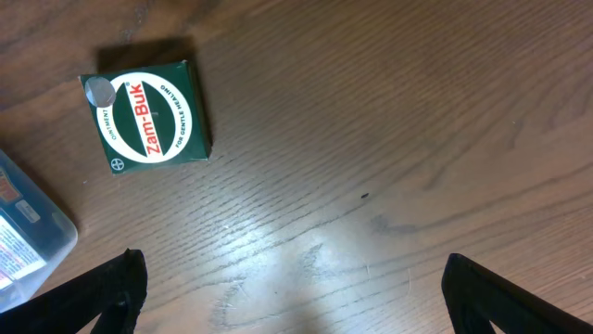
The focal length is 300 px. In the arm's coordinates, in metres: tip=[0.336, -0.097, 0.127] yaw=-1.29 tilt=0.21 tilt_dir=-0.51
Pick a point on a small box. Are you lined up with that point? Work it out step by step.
Small box: at (151, 123)
Where the gripper would land: (267, 160)
Offset right in the picture ~ -0.072 m
Offset up in the picture ~ 0.033 m
Picture right, in the arm's axes = (cos(yaw), sin(yaw)) = (cos(-1.29), sin(-1.29)) = (0.277, -0.961)
Picture up, in the arm's axes = (-sin(yaw), cos(yaw)) = (0.961, 0.277)
Move = offset right * picture right + offset up * picture up = -0.072 * (0.277, -0.961) + 0.033 * (0.961, 0.277) = (0.012, 0.078) m
New position = tip + move = (0.336, -0.097) + (0.012, 0.078) = (0.348, -0.019) m
Distance to move = sqrt(0.012**2 + 0.078**2) = 0.079 m
Lined up (within 0.02 m)? 0.079 >= 0.02, so no
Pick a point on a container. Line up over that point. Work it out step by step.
Container: at (38, 230)
Where the gripper would land: (267, 160)
Offset right in the picture ~ -0.157 m
Offset up in the picture ~ -0.039 m
Picture right, in the arm's axes = (cos(yaw), sin(yaw)) = (cos(-1.29), sin(-1.29)) = (0.277, -0.961)
Picture up, in the arm's axes = (-sin(yaw), cos(yaw)) = (0.961, 0.277)
Move = offset right * picture right + offset up * picture up = -0.157 * (0.277, -0.961) + (-0.039) * (0.961, 0.277) = (-0.081, 0.140) m
New position = tip + move = (0.336, -0.097) + (-0.081, 0.140) = (0.255, 0.043) m
Distance to move = sqrt((-0.081)**2 + 0.140**2) = 0.162 m
Lined up before moving (within 0.02 m)? 0.162 >= 0.02, so no
